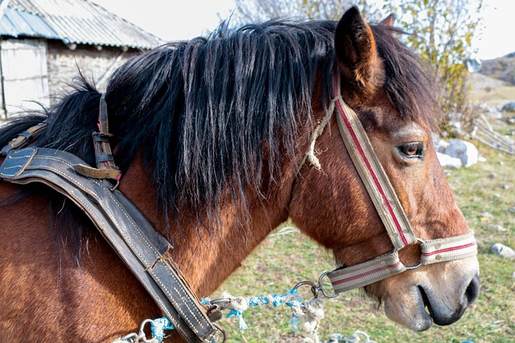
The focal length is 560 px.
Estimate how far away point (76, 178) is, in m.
1.05
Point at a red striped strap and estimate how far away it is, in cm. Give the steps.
Pixel: (372, 173)
Edges: (335, 73), (405, 245)
Apparent size = √((405 - 335)² + (245 - 73)²) = 186 px
Real size ≈ 36.7 cm
Depth = focal length · real size / apparent size = 560 · 36.7 / 186 = 110.5 cm
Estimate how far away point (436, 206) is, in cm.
115.4
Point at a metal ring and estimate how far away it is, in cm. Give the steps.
Pixel: (419, 263)
Edges: (411, 270), (421, 239)
Apparent size = √((421 - 411)² + (270 - 239)²) = 33 px
Real size ≈ 6.5 cm
Depth = focal length · real size / apparent size = 560 · 6.5 / 33 = 110.3 cm
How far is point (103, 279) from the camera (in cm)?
104.2
